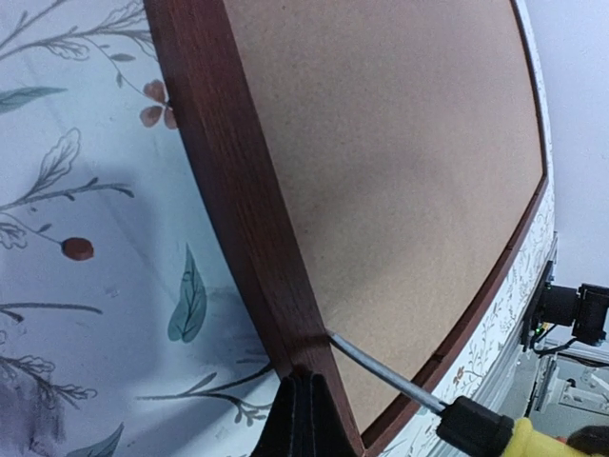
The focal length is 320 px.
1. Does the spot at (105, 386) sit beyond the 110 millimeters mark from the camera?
No
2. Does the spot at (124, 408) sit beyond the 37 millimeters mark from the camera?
Yes
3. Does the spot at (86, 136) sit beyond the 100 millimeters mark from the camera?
No
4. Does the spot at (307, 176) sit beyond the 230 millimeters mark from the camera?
No
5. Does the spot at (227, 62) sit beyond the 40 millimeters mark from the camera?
Yes
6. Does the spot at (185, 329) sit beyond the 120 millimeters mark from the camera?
No
